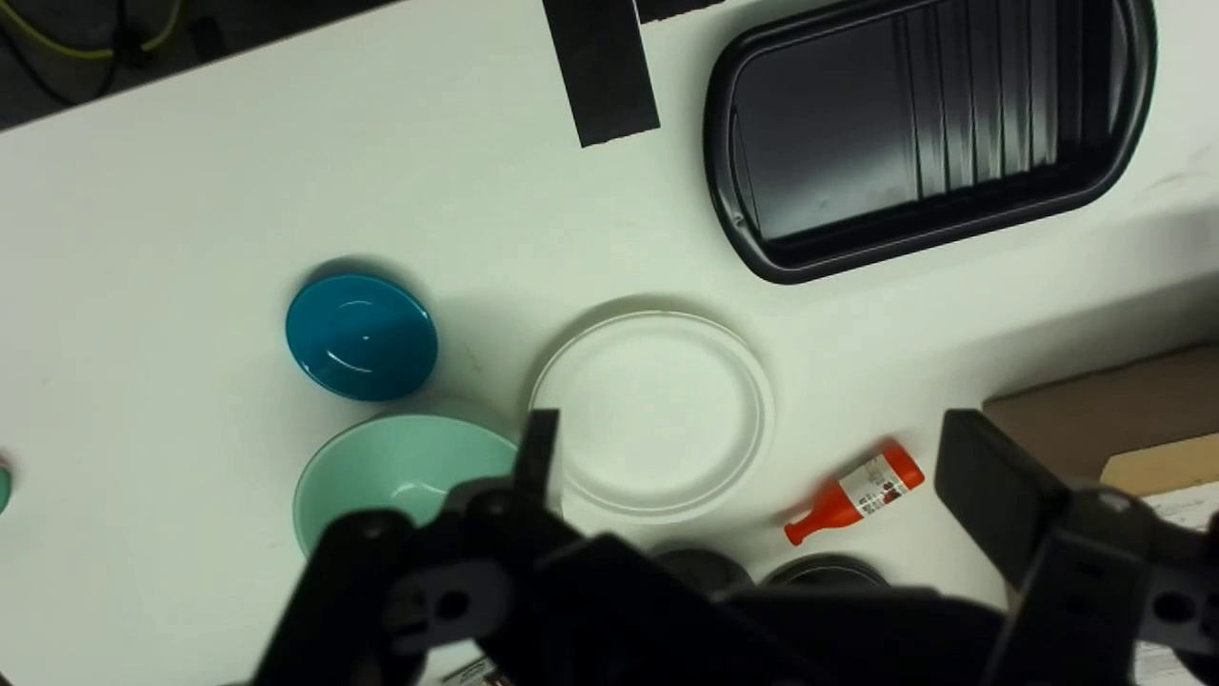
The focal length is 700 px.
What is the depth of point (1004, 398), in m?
0.513
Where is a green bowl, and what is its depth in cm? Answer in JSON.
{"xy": [400, 458], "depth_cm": 49.5}
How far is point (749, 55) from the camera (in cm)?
38.9
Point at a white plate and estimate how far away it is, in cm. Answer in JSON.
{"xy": [653, 384], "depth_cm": 49.6}
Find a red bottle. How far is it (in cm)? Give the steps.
Pixel: (882, 479)
Edge pixels: (786, 535), (911, 458)
Size in the image = sqrt((911 - 786)^2 + (535 - 458)^2) = 147 px
Actual size ≈ 10.9 cm
Distance = focal length * actual size / size in the image = 700 * 10.9 / 147 = 51.9 cm
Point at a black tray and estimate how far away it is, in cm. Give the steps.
Pixel: (925, 122)
Edge pixels: (707, 173), (1155, 52)
Size in the image = sqrt((1155 - 707)^2 + (173 - 52)^2) = 464 px
Actual size ≈ 25.6 cm
Distance = focal length * actual size / size in the image = 700 * 25.6 / 464 = 38.6 cm
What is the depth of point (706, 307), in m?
0.477
